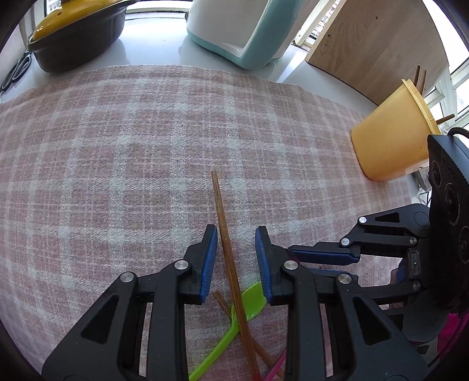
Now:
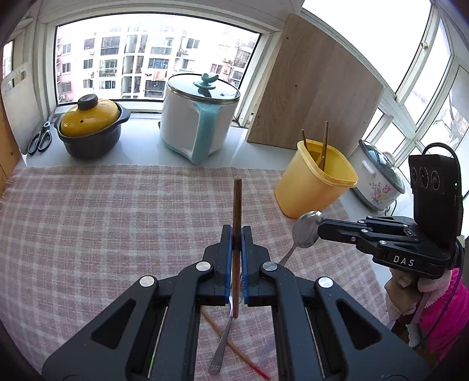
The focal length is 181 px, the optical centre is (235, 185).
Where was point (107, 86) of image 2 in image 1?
out of view
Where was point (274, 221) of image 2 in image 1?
[355, 180]
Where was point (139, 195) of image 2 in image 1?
[139, 110]
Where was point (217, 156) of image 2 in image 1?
[271, 69]
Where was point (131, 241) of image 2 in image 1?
[113, 208]
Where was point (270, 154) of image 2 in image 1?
[335, 86]
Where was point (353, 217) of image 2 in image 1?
[409, 191]
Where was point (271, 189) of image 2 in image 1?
[346, 131]
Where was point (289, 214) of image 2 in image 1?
[369, 173]
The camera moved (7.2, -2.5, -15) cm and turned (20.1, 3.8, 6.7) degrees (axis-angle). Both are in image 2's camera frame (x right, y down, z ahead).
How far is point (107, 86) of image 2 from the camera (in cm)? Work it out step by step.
Match in image 1: out of view, so can't triangulate
Depth by eye ≈ 38.6 cm
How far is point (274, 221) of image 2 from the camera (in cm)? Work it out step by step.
Match in image 1: (355, 180)
Lens distortion: too large to triangulate
Depth by eye ≈ 36.1 cm
